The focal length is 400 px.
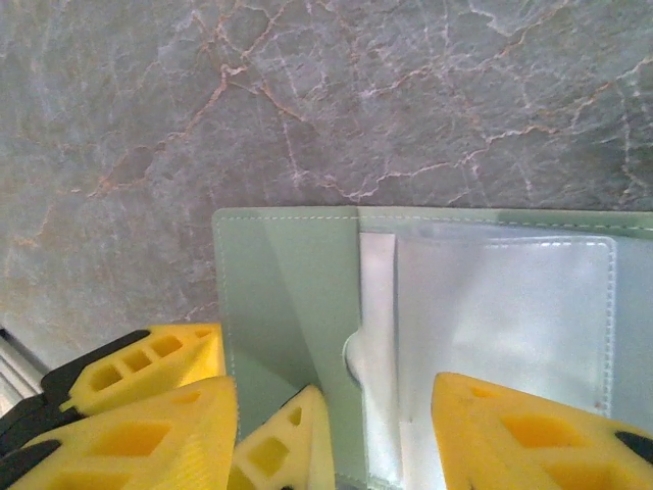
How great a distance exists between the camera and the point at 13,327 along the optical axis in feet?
1.368

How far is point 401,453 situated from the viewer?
0.140 meters

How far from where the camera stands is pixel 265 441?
0.389ft

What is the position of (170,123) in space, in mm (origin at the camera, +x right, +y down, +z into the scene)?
(-74, -55, 184)

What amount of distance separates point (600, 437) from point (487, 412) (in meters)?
0.017

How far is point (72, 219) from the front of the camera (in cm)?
27.2

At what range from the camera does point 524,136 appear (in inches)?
3.88

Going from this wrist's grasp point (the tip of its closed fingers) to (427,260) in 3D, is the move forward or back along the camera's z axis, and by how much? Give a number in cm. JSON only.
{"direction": "forward", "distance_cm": 2.7}

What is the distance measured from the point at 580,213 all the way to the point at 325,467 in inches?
4.19

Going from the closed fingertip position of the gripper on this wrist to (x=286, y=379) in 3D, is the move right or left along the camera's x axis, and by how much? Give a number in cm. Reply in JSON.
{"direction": "left", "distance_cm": 1.9}

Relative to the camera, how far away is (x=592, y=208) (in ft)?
0.306

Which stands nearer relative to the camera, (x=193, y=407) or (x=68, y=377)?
(x=193, y=407)

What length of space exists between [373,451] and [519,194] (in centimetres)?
10.6

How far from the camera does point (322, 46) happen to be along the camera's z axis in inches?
5.04

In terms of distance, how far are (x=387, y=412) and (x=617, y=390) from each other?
0.071 m

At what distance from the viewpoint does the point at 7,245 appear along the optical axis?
37.3cm

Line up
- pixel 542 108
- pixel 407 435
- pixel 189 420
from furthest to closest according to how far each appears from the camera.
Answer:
pixel 407 435 → pixel 542 108 → pixel 189 420

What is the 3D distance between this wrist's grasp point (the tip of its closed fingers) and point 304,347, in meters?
0.065

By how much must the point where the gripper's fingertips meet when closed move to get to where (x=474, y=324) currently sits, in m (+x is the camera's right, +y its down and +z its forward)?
(0.041, -0.012, 0.021)

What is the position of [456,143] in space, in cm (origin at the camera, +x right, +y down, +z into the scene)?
(3.4, -2.7, 10.9)

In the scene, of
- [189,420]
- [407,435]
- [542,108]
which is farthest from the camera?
[407,435]

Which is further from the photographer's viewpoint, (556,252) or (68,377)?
(68,377)

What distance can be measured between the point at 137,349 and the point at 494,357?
12.9 cm

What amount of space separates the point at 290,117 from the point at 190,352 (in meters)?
0.097

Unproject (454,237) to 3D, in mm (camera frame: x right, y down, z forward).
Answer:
(35, -1, 114)

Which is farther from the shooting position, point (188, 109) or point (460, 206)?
point (188, 109)

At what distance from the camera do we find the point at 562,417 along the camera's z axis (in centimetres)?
6.9
